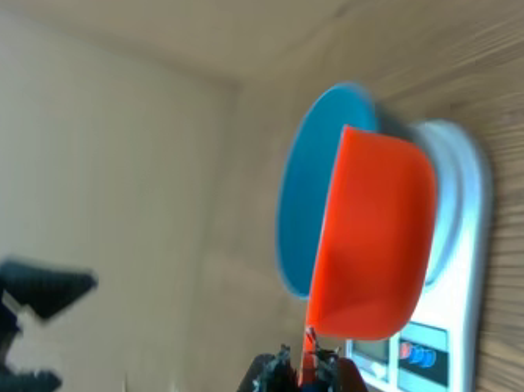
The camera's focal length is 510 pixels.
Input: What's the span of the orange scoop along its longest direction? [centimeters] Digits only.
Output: 5.7
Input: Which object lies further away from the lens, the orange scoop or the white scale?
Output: white scale
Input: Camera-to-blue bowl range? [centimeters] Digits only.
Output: 41.9
